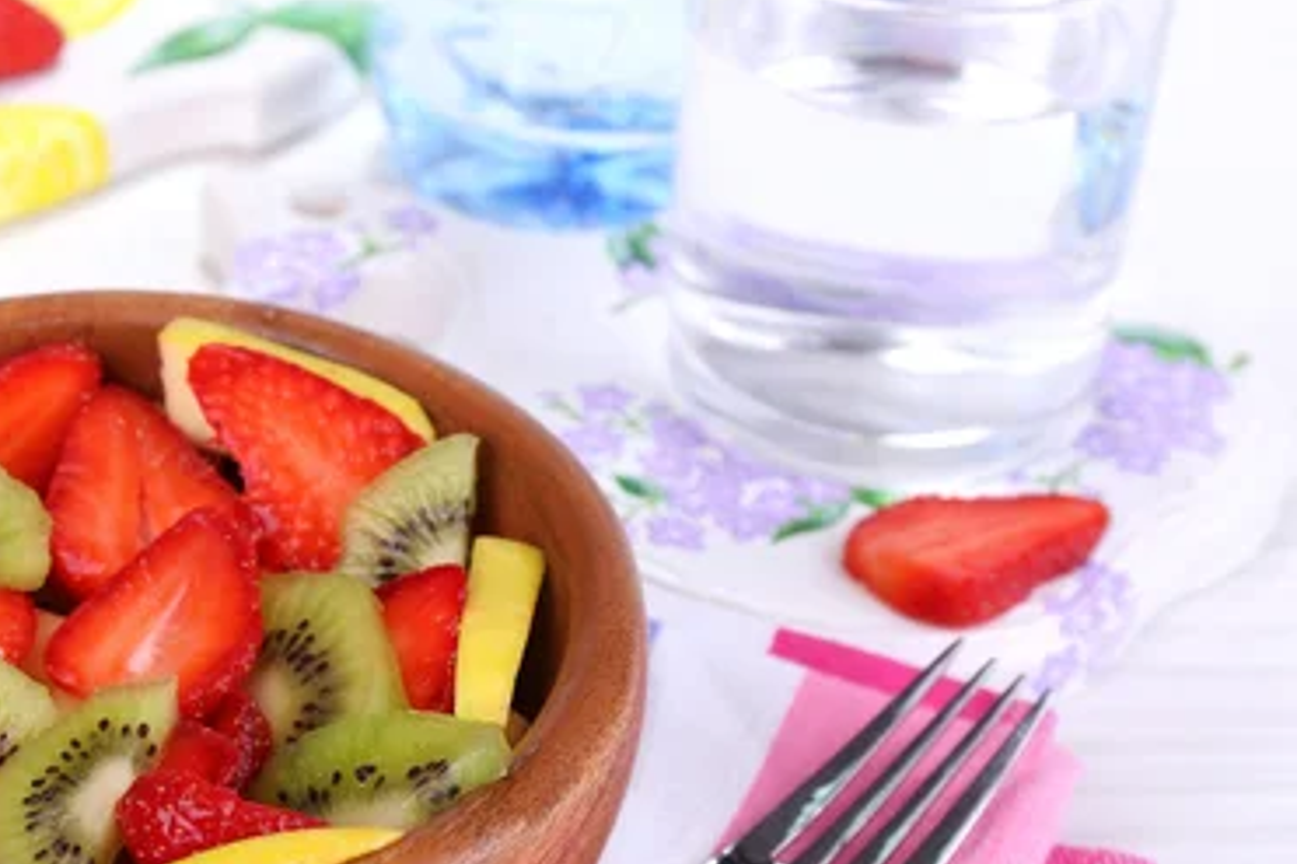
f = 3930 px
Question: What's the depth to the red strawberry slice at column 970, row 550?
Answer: Around 0.710 m.

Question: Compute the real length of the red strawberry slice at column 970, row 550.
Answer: Roughly 0.047 m at its longest.

